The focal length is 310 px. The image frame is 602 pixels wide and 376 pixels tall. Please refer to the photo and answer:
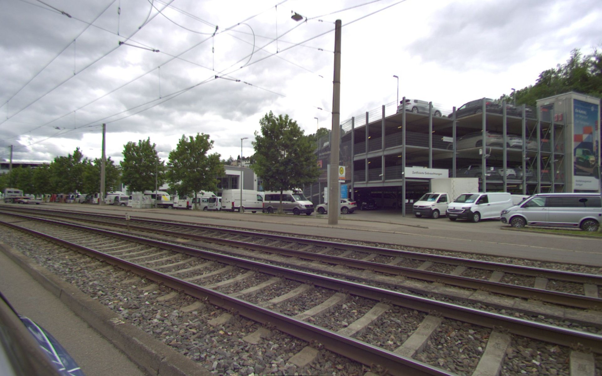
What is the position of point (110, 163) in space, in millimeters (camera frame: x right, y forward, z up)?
(-28349, 47801, 3547)

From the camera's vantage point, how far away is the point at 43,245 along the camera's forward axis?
859 centimetres

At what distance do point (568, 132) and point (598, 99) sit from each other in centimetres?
542

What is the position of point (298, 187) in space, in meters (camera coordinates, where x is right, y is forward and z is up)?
(0.13, 25.42, -0.07)

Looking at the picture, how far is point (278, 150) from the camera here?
80.0 ft

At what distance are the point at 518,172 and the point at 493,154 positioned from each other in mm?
2674

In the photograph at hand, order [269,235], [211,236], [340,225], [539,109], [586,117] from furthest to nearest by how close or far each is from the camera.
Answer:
1. [586,117]
2. [539,109]
3. [340,225]
4. [211,236]
5. [269,235]

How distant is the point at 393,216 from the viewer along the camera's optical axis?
87.2 ft

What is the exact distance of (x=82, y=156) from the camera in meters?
55.1

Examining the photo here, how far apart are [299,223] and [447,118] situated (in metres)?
18.2

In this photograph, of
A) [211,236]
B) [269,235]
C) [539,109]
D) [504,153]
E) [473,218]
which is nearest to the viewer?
[269,235]

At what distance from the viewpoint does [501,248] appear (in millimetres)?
9654

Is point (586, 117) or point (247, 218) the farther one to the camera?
point (586, 117)

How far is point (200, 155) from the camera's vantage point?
106 feet

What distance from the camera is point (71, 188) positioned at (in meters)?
53.9

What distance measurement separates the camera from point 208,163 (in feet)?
103

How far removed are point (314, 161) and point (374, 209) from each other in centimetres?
1200

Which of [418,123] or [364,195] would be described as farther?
[364,195]

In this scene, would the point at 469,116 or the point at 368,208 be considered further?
the point at 368,208

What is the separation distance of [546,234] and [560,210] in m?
2.77

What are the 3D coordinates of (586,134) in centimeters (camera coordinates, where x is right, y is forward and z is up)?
(2795, 3014, 489)

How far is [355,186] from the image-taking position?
3202cm

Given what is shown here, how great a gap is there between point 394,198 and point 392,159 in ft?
21.2
